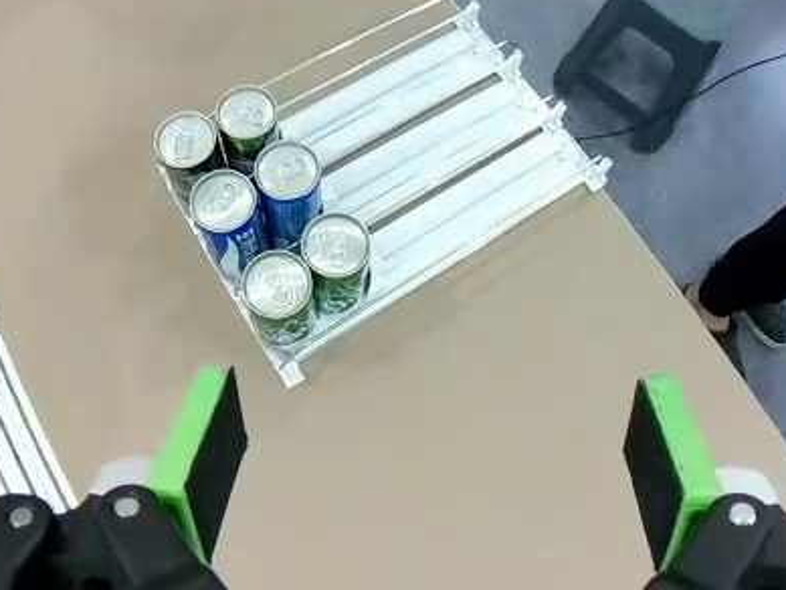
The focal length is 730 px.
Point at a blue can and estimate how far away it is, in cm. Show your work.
Position in the image: (287, 170)
Edge pixels: (263, 199), (319, 184)
Size in the image = √((319 − 263)² + (199 − 184)²) = 58 px
Physical size ≈ 4.5 cm
Distance from the camera = focal length × physical size / size in the image = 730 × 4.5 / 58 = 56.6 cm
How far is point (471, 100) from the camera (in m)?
0.756
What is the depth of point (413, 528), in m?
0.583
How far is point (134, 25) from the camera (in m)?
0.761
